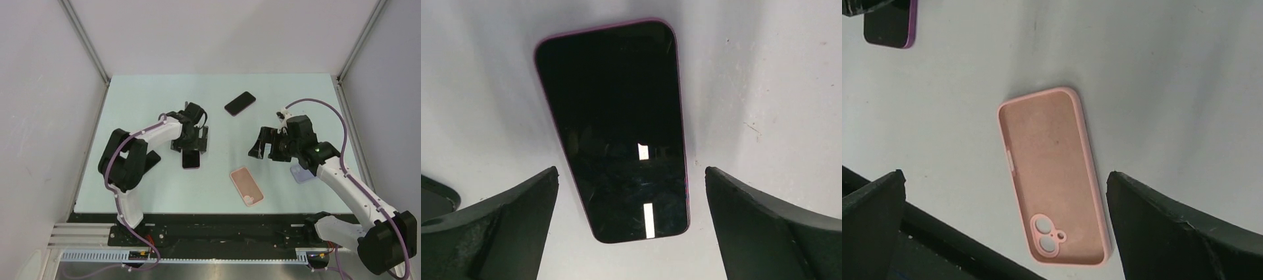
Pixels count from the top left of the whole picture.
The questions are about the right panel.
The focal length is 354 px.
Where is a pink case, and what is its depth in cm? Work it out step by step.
Position in the image: (1051, 175)
Edges: (1035, 93), (1073, 265)
Size in pixels = sqrt((1073 - 1035)^2 + (265 - 93)^2) = 176 px
True size ≈ 15.4 cm
Depth = focal length * true size / size in pixels = 354 * 15.4 / 176 = 31.0 cm
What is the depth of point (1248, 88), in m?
0.217
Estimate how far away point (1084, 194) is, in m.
0.291
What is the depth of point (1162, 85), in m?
0.244
